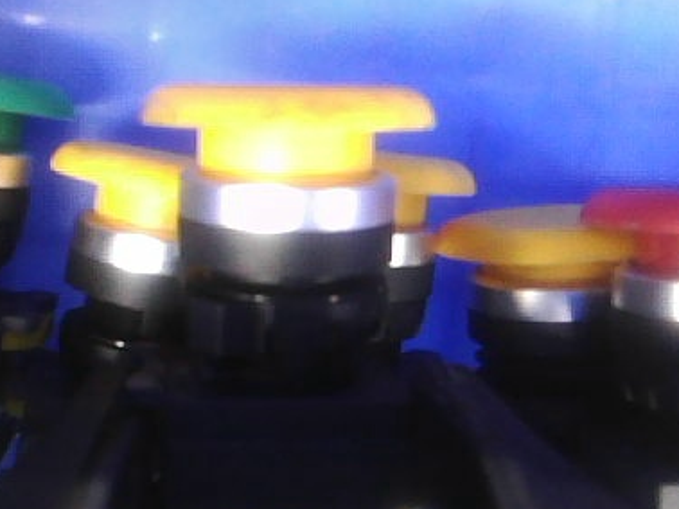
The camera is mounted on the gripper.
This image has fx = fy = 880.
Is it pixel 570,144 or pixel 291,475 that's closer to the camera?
pixel 291,475
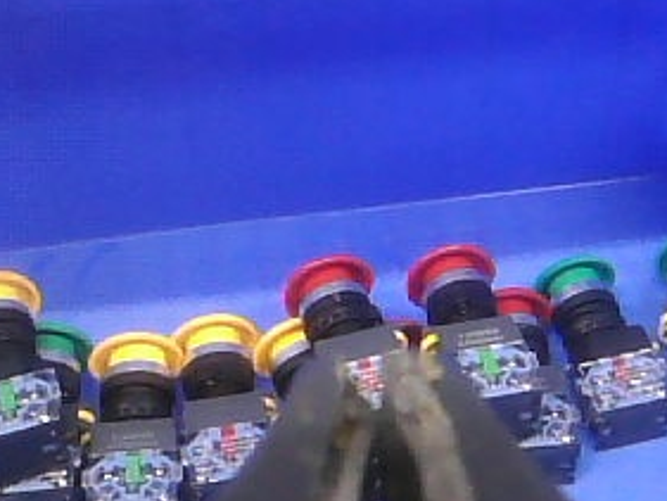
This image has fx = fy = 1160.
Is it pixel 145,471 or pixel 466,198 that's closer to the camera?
pixel 145,471
